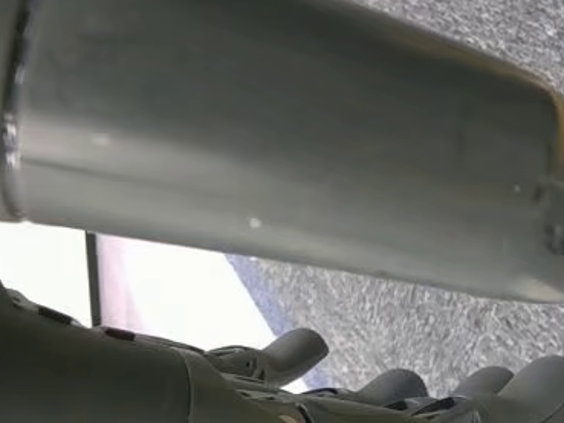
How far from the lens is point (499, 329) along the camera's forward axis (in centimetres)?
91.8

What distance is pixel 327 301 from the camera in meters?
1.355

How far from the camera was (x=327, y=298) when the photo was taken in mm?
1354

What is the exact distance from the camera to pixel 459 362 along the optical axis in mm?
1014

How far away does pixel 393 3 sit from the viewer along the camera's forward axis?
1.006m

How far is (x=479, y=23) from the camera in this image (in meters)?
0.852

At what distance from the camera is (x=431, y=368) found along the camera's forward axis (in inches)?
42.61
